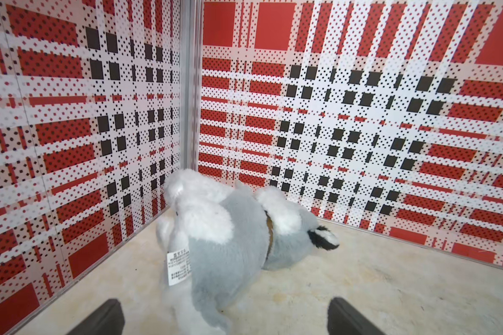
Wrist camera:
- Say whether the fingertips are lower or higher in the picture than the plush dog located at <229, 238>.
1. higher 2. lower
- 2. lower
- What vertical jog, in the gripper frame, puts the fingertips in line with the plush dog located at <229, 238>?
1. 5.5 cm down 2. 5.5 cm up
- 1. 5.5 cm down
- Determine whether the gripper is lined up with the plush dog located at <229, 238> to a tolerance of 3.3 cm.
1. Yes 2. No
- 2. No
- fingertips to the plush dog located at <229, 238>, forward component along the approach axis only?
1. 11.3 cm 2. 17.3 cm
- 1. 11.3 cm
